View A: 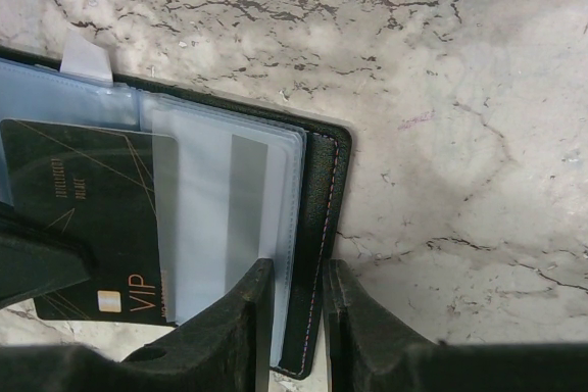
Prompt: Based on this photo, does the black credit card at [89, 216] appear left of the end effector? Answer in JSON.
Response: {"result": true}

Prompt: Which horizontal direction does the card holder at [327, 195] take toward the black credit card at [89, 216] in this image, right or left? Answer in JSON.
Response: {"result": "left"}

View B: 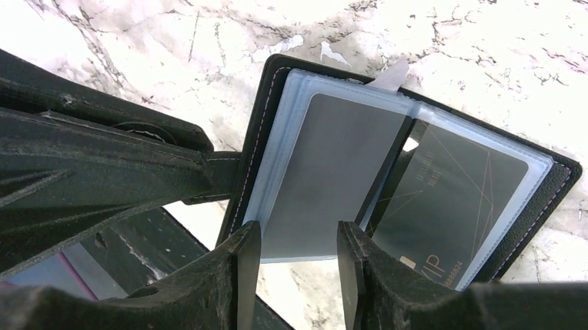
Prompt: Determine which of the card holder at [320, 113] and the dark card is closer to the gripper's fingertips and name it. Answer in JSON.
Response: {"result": "card holder"}

